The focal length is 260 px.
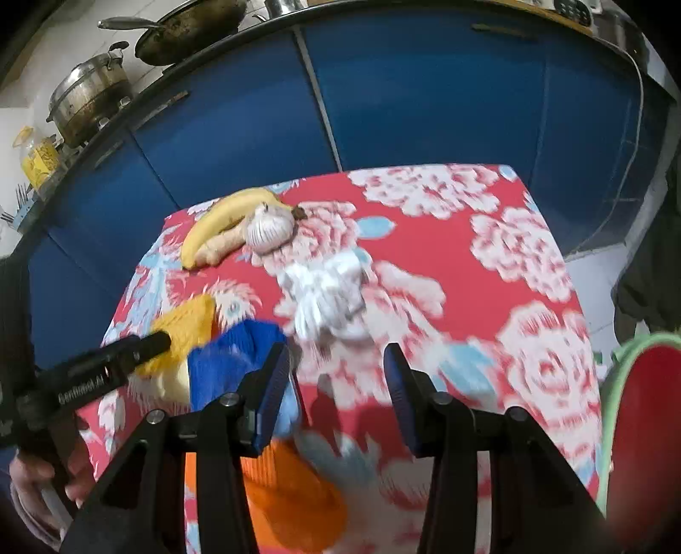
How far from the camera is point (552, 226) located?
0.585 meters

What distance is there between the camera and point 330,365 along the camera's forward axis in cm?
17.6

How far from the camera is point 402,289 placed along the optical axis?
0.200 metres

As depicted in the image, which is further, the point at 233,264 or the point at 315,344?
the point at 233,264

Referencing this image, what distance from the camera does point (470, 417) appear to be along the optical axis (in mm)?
65

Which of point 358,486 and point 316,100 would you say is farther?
point 316,100

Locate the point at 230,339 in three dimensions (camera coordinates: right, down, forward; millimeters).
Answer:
(-73, 38, 162)

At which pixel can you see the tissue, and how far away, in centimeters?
[328,298], 16.0 centimeters

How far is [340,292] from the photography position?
0.557ft

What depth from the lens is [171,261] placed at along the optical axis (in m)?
0.312

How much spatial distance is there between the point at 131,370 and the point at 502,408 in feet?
0.801

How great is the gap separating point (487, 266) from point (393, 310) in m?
0.089

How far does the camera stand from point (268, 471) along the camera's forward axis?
117 mm

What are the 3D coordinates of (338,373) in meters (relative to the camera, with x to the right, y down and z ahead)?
(0.000, 0.062, 0.171)

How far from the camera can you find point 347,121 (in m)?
0.401

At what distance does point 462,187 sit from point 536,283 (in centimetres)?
14.1

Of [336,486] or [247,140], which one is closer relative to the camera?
[336,486]

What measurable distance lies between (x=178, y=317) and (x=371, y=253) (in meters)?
0.185
